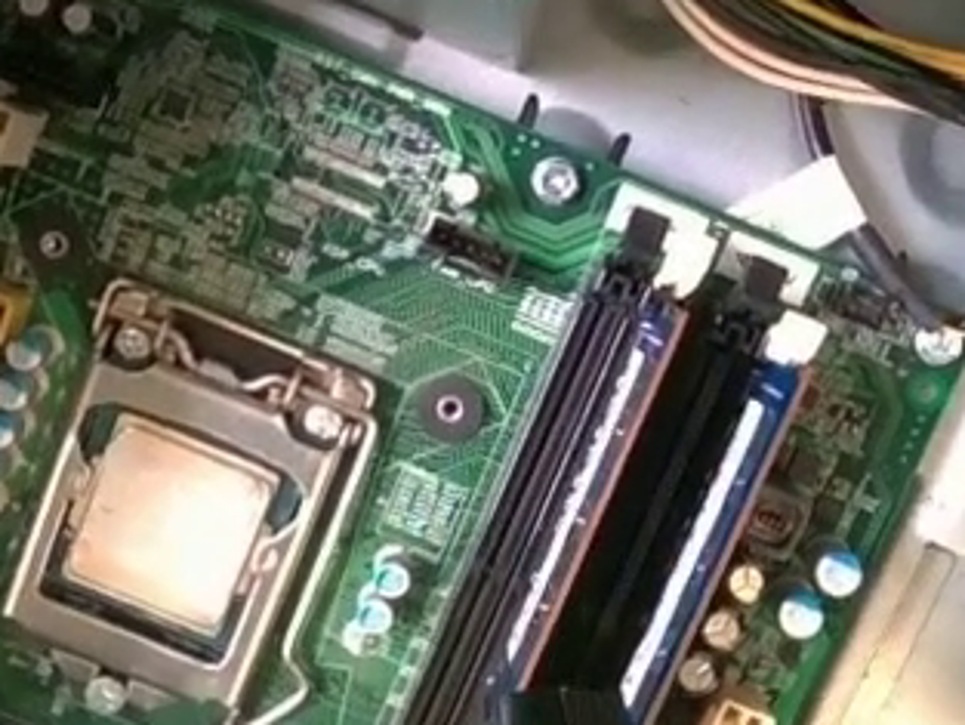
<question>What's the depth of the processor socket at 171,541 in this frame (cm)? Leave out the unit.</question>
<answer>21.4</answer>
<question>Does the processor socket at 171,541 have a width larger than 4 cm? Yes or no?</question>
<answer>Yes</answer>
